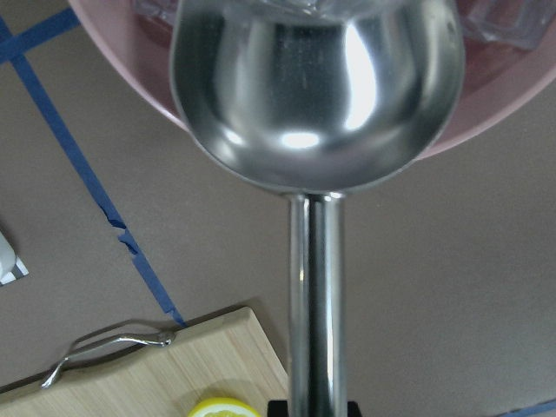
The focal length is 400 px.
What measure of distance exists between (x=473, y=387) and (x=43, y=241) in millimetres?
345

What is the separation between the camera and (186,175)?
0.26m

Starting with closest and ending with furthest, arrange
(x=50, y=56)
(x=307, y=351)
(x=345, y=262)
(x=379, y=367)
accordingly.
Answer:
(x=307, y=351) < (x=50, y=56) < (x=345, y=262) < (x=379, y=367)

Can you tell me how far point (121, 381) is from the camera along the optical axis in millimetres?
304

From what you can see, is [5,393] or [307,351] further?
[5,393]

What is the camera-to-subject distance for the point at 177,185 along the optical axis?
26.4 cm

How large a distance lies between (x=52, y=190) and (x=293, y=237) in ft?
0.71

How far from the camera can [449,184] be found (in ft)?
0.85

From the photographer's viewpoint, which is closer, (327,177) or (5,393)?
(327,177)

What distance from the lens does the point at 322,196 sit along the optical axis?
0.11 m

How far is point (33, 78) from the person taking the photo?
241 millimetres

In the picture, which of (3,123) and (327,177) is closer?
(327,177)

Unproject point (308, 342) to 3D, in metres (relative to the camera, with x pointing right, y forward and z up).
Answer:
(0.008, 0.108, -0.037)

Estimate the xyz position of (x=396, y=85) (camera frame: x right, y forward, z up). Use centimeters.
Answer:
(3.5, 12.1, 3.7)

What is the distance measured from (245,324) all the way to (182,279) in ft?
0.18

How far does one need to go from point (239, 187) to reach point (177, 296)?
3.87 inches

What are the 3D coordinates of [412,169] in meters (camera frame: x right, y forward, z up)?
(0.085, 0.257, 0.024)

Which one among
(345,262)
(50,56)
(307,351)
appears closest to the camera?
(307,351)

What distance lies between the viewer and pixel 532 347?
306 mm

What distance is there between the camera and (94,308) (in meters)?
0.30

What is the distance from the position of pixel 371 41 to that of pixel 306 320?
8.2cm

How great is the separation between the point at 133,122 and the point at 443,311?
0.25 meters

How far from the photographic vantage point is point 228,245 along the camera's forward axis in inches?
11.01
